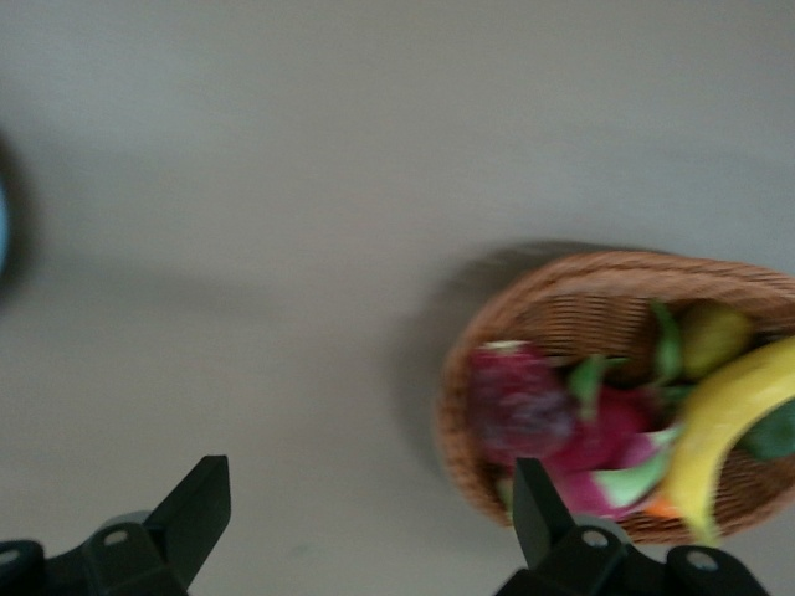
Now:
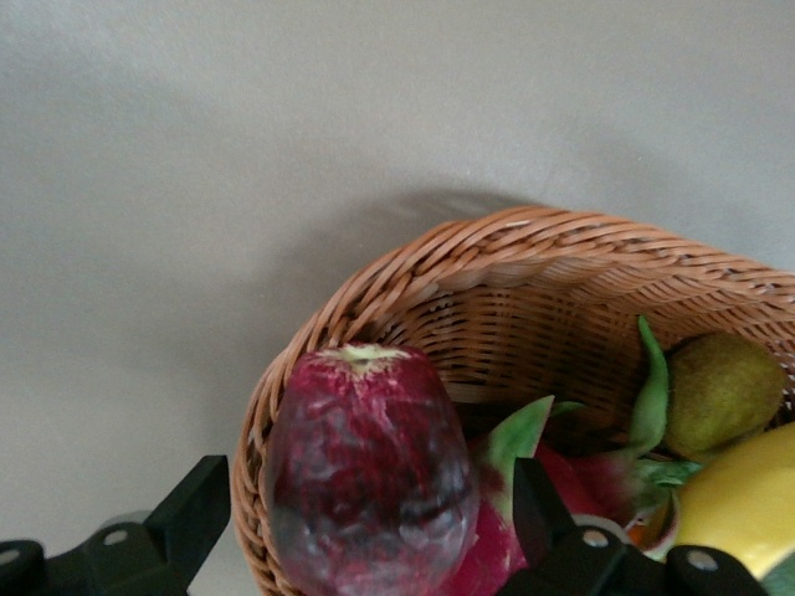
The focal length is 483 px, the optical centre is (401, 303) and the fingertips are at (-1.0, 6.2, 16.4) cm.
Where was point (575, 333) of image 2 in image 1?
[614, 315]
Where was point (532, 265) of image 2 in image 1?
[578, 282]
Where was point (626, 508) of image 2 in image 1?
[656, 415]
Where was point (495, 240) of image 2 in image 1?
[554, 274]
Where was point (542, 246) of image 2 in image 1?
[582, 274]
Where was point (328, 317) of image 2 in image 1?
[473, 330]
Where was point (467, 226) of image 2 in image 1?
[537, 271]
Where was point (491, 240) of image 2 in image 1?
[552, 275]
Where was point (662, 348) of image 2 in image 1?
[671, 315]
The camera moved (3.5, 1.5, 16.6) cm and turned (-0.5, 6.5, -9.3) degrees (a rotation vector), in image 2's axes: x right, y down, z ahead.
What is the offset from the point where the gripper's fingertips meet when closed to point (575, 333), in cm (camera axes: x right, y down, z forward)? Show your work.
Match in image 1: (614, 315)
Lens distortion: small
Without the rotation = (614, 315) rotated by (0.5, -6.5, 9.3) degrees = (547, 339)
Disparity in x = 547 - 575 = -28 px
Pixels from centre = 547 - 401 = 146 px
Depth = (focal length · move right - pixels from centre · move ahead) / disparity = (483 · 3.5 - 146 · 16.6) / (-28) = (1690.5 - 2423.6) / (-28) = -733.1 / (-28) = 26.2 cm
Right of the camera = (x - centre x) · depth / focal length = (575 - 401) · 26.2 / 483 = 9.4 cm
Down from the camera = (y - centre y) · depth / focal length = (333 - 303) · 26.2 / 483 = 1.6 cm
Offset = (right, down, depth) - fingertips = (9.4, 1.6, 26.2) - (-1.0, 6.2, 16.4) = (10.4, -4.6, 9.8) cm
Would the fingertips close on that exact spot? no
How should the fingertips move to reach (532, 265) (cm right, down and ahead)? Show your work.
Match in image 1: (578, 282)
Lens distortion: small
Without the rotation = (578, 282) rotated by (0.5, -6.5, 9.3) degrees = (520, 302)
Disparity in y = 302 - 265 = 37 px
Pixels from centre = 302 - 303 = -1 px
Depth = (focal length · move down - pixels from centre · move ahead) / disparity = (483 · 1.5 - (-1) · 16.6) / 37 = (724.5 - (-16.6)) / 37 = 741.1 / 37 = 20.0 cm
Right of the camera = (x - centre x) · depth / focal length = (532 - 401) · 20.0 / 483 = 5.4 cm
Down from the camera = (y - centre y) · depth / focal length = (265 - 303) · 20.0 / 483 = -1.6 cm
Offset = (right, down, depth) - fingertips = (5.4, -1.6, 20.0) - (-1.0, 6.2, 16.4) = (6.4, -7.8, 3.6) cm
Would the fingertips close on that exact spot? no
